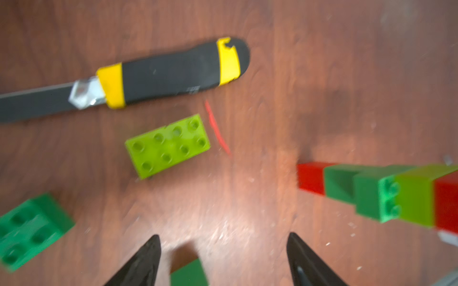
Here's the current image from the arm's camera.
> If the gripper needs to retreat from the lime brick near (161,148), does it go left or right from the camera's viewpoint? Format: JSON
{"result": "right"}
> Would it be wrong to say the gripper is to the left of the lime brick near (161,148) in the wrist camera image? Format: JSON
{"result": "yes"}
